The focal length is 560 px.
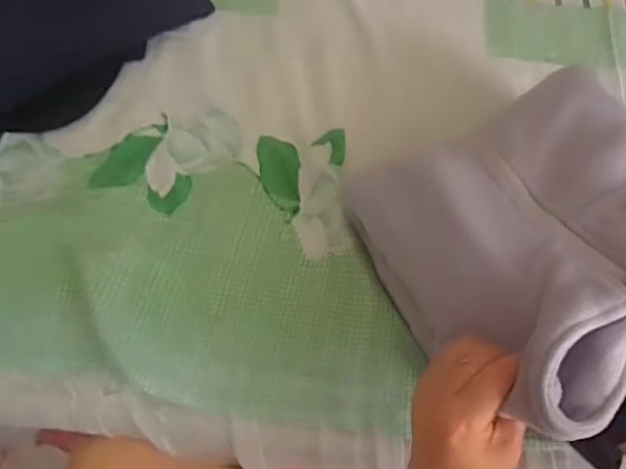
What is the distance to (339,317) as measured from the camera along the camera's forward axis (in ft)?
1.563

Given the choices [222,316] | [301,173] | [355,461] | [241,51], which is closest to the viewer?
[355,461]

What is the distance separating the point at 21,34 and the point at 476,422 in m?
0.554

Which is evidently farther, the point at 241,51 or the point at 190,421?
the point at 241,51

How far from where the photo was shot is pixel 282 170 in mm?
559

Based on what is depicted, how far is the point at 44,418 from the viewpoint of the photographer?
48.7cm

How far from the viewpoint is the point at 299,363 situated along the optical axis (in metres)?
0.464

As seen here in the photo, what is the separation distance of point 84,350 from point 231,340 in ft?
0.360

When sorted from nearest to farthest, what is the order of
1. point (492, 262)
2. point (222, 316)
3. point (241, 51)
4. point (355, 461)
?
point (492, 262)
point (355, 461)
point (222, 316)
point (241, 51)

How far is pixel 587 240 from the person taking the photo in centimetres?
35.6

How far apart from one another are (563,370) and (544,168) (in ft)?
0.528

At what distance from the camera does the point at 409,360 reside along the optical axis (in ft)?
1.482

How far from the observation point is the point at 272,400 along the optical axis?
1.503ft

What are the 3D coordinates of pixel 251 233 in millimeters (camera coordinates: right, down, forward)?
(-52, -1, 530)

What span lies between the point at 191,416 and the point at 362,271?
6.88 inches

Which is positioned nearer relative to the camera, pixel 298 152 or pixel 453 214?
pixel 453 214

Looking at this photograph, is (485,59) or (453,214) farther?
(485,59)

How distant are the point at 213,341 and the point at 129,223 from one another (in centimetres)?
14.1

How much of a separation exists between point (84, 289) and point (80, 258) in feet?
0.123

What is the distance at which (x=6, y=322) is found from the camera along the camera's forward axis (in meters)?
0.505

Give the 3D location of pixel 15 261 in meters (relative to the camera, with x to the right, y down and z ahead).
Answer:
(-0.245, 0.022, 0.532)

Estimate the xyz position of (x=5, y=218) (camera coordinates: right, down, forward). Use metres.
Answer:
(-0.264, -0.015, 0.554)

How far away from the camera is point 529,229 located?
37.6 cm
